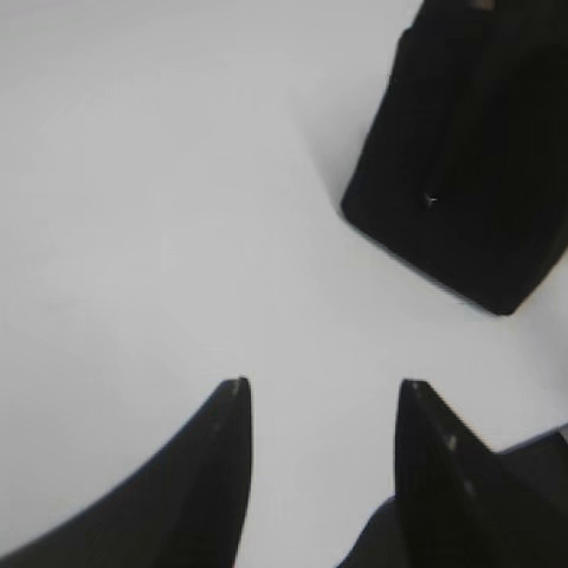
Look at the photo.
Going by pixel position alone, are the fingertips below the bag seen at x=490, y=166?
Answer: Yes.
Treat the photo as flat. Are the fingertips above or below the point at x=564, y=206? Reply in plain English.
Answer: The fingertips appear below the point at x=564, y=206 in the photo.
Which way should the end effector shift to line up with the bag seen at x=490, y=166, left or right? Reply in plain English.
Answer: The bag seen at x=490, y=166? right.
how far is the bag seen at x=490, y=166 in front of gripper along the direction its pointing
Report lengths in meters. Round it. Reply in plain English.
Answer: Roughly 0.25 m.
